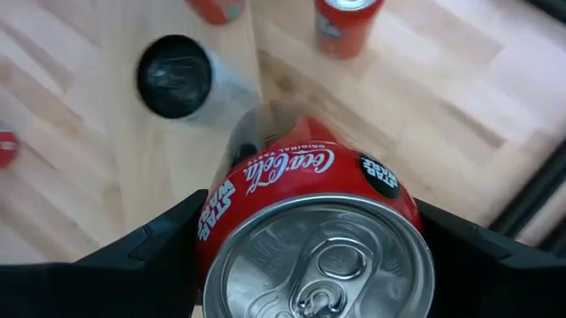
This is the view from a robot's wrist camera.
What's the camera depth reading for the red Coca-Cola can seen at (309, 238)? In m, please.
=> Approximately 0.066 m.
Guess how far the point at (441, 81) is from the lens. In m, please.
=> Approximately 0.346 m.
Between the point at (138, 52) and the point at (234, 181), which is nearer the lens?
=> The point at (234, 181).
Estimate, in the real 3D scene, the distance from the red Coca-Cola can seen at (309, 238) to the point at (118, 132). In m, please.
=> Approximately 0.365 m.
What's the distance from my viewpoint to the point at (113, 42)? In m, please.
=> Approximately 0.358 m.
